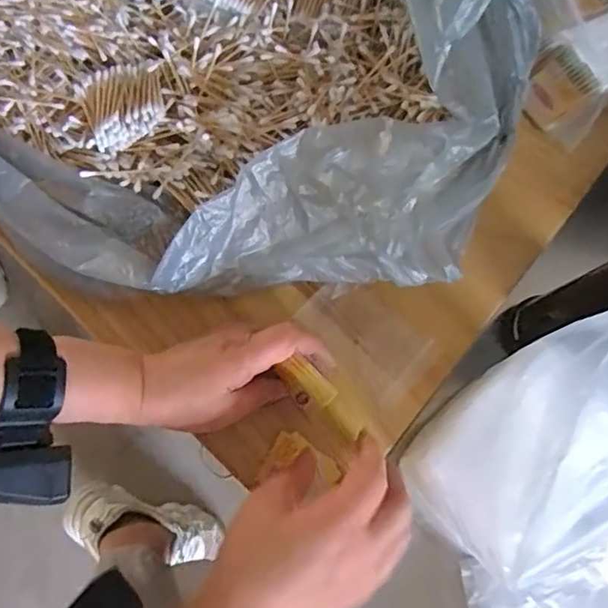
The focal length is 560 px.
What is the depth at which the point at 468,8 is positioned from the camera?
36.6 cm

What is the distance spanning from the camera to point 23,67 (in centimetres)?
45.9

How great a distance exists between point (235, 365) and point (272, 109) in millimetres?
229

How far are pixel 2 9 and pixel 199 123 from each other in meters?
0.223

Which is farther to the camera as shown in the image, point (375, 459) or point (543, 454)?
point (375, 459)

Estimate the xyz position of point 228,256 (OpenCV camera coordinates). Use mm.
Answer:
(-58, -37, 421)

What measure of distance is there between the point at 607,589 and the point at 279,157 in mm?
388

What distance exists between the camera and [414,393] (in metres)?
0.451

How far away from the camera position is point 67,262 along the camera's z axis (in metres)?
0.396

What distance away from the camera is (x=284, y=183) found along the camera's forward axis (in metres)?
0.403

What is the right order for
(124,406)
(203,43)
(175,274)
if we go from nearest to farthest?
(124,406) → (175,274) → (203,43)

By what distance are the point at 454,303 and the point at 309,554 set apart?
0.230m

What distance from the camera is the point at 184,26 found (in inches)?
18.74

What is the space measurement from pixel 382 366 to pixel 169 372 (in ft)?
0.547

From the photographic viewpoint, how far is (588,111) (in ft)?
1.611

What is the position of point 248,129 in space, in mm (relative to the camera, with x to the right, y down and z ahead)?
(-47, -149, 462)

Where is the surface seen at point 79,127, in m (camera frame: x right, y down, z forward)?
(-0.195, -0.153, 0.454)

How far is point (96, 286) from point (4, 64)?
0.222 meters

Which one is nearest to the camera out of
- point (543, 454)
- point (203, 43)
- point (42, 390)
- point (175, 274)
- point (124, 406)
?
point (543, 454)

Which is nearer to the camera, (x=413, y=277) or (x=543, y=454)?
(x=543, y=454)

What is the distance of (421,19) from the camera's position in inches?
15.16

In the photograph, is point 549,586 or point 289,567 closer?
point 289,567

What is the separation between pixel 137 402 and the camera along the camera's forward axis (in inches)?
14.50
